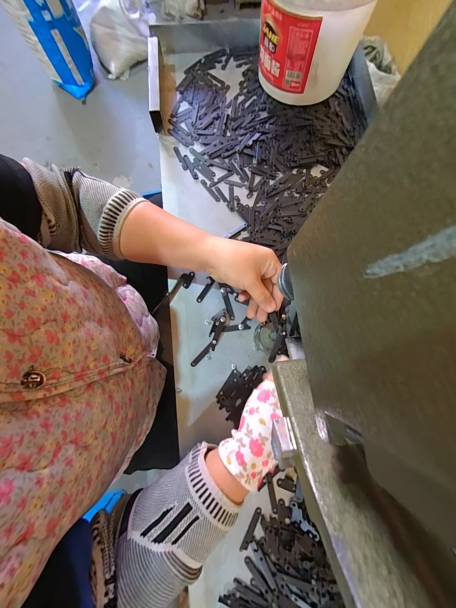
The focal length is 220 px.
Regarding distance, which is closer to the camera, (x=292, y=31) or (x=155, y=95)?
(x=292, y=31)

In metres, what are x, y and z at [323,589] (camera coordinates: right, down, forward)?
(0.119, 0.355, 0.278)

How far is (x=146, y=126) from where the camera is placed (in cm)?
144.4

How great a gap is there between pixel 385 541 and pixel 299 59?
55.8 centimetres

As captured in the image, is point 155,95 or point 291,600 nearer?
point 291,600

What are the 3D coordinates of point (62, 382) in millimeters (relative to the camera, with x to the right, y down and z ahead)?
(-157, 75, 211)

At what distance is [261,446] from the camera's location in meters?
0.222

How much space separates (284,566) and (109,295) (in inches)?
16.75

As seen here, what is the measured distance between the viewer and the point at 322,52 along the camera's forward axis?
349mm

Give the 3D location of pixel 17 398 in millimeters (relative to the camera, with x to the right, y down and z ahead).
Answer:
(-171, 77, 181)

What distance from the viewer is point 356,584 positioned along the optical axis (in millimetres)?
76

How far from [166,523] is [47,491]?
116 mm

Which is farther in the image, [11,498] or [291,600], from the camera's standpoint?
[291,600]

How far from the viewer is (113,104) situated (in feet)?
4.746

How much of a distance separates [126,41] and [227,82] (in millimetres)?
1550

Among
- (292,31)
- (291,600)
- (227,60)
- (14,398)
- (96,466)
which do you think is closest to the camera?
(14,398)

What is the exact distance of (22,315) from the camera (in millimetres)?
185

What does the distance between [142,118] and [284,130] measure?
1.499 m

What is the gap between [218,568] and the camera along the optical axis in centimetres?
28.8

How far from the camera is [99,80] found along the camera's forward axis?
4.620 feet

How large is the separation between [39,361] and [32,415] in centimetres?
4.4

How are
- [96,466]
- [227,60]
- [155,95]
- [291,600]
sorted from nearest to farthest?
1. [96,466]
2. [291,600]
3. [155,95]
4. [227,60]

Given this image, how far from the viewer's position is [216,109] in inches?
16.77
